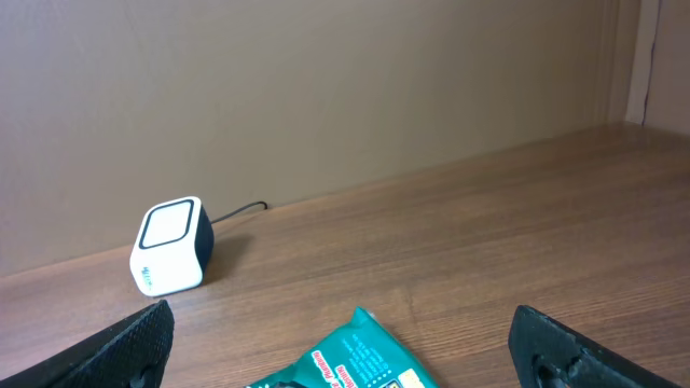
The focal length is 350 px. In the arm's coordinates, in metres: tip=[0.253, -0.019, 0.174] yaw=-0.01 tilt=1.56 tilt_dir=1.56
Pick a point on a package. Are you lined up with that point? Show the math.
Package: at (360, 359)
Spot straight below the gripper: below the picture
Gap right in the picture: about -0.022 m
Gap up in the picture: about 0.118 m
Picture right, in the arm's axes = (cos(yaw), sin(yaw)) = (cos(-0.01), sin(-0.01)) = (1.000, -0.010)
Picture up, in the arm's axes = (-sin(yaw), cos(yaw)) = (0.010, 1.000)
Move = gap right * picture right + gap up * picture up = -0.022 * (1.000, -0.010) + 0.118 * (0.010, 1.000) = (-0.021, 0.118) m
Target = tip + move = (0.253, -0.019) + (-0.021, 0.118) = (0.232, 0.099) m
Distance to move = sqrt((-0.021)^2 + 0.118^2) = 0.120 m
Lined up (within 0.02 m)? 0.120 >= 0.02, so no
